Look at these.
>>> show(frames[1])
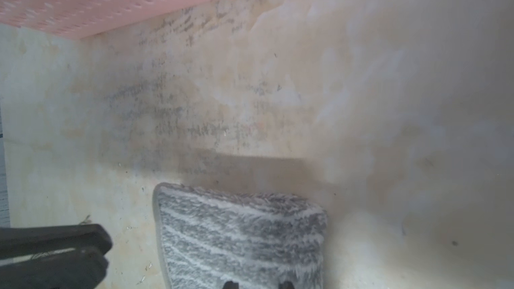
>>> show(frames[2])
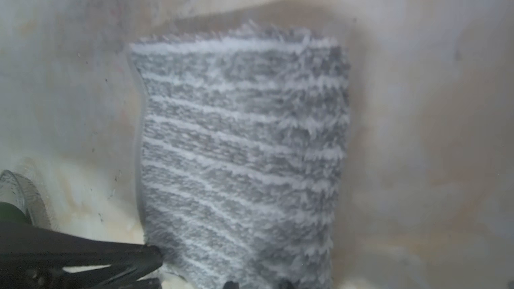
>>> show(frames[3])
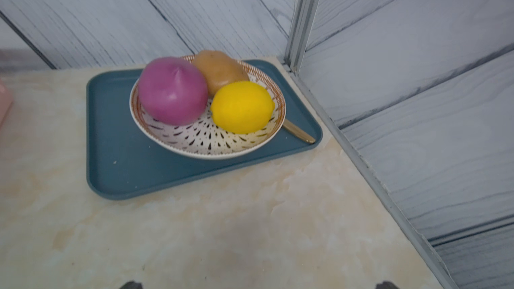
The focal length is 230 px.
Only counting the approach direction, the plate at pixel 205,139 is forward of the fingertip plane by 19.9 cm.
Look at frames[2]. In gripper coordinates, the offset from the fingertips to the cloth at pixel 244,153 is 1.0 cm to the left, 4.4 cm up and 2.5 cm forward.
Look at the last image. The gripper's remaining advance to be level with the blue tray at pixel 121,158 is 16.8 cm.
